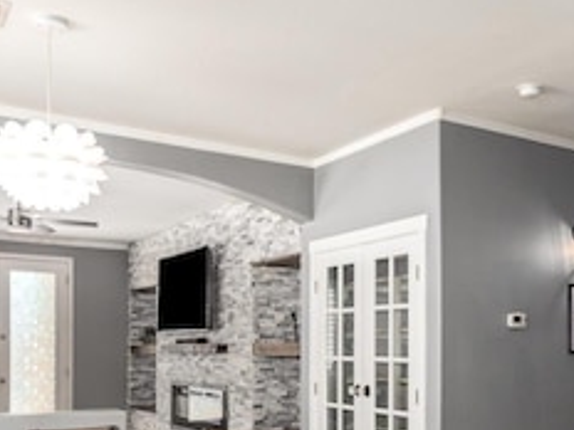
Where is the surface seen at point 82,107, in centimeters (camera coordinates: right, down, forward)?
(-113, -58, 486)

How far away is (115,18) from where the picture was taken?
361 cm

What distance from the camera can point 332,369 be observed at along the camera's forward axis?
551cm

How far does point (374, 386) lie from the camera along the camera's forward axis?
5.02m

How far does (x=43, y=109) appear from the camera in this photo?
4969 millimetres

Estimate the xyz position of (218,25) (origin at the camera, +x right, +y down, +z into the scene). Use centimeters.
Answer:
(-27, -79, 364)

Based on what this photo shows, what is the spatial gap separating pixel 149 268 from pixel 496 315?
5.93 m

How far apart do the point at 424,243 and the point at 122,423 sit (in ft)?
7.12

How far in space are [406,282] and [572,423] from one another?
1449mm

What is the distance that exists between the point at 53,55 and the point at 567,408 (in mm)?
3582

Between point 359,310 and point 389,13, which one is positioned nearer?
point 389,13

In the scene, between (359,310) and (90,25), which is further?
(359,310)

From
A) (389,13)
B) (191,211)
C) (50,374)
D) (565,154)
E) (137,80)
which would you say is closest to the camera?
(389,13)

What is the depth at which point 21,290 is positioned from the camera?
1004cm

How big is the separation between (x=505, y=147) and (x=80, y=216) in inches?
209

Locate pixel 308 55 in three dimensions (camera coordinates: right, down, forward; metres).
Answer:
(0.12, -0.74, 3.93)

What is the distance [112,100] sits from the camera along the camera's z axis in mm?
4697

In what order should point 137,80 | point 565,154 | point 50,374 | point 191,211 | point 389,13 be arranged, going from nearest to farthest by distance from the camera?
point 389,13 < point 137,80 < point 565,154 < point 191,211 < point 50,374

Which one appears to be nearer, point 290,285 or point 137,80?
point 137,80

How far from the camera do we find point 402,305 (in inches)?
191

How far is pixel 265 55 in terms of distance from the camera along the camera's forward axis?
3.94 m

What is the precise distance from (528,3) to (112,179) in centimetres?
432

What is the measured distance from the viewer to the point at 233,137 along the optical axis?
17.6ft
